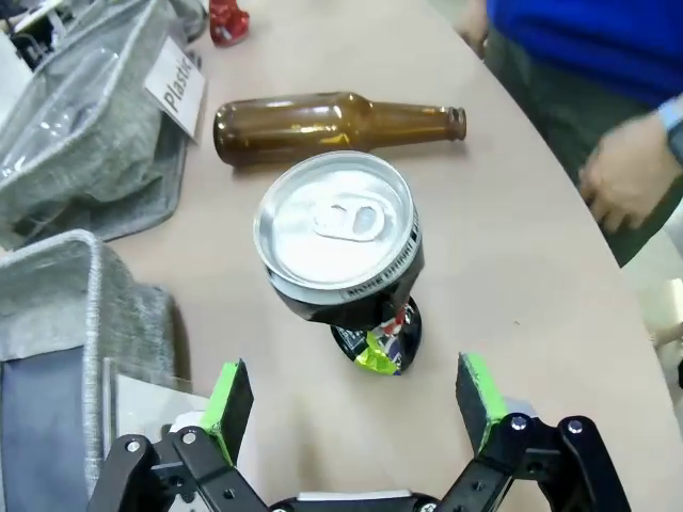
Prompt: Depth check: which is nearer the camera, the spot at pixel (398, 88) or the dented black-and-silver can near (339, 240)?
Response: dented black-and-silver can near (339, 240)

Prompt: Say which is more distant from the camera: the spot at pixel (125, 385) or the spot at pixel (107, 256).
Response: spot at pixel (107, 256)

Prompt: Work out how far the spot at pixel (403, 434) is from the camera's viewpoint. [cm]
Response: 20.2

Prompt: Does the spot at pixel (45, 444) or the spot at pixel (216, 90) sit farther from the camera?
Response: spot at pixel (216, 90)

